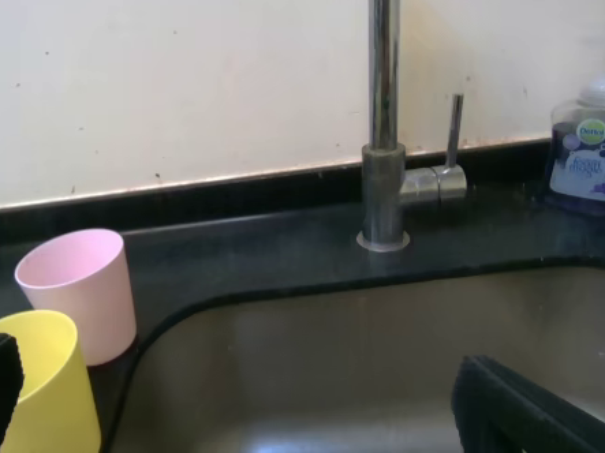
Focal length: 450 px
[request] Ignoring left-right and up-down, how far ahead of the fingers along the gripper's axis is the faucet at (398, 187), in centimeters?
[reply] 29.1 cm
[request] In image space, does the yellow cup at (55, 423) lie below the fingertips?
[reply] Yes
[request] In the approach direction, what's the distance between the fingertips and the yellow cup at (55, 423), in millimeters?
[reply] 75 mm
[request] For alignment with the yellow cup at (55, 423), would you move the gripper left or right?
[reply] Left
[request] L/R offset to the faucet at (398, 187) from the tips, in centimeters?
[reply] 13.7 cm to the right
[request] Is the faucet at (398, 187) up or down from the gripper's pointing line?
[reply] Down
